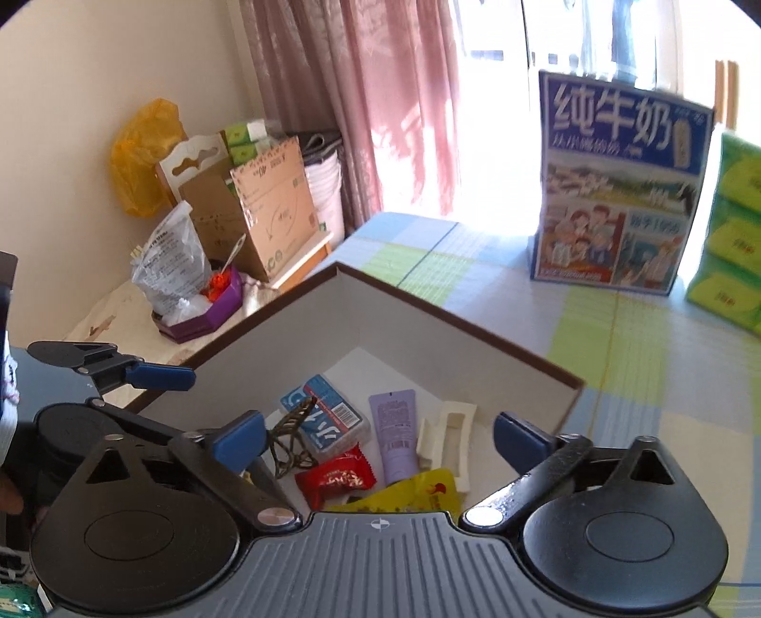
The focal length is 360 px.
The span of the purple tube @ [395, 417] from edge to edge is 3.4 centimeters.
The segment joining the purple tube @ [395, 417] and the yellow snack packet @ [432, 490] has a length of 8.7 centimeters.
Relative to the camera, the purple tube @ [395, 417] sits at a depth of 31.9 centimeters.
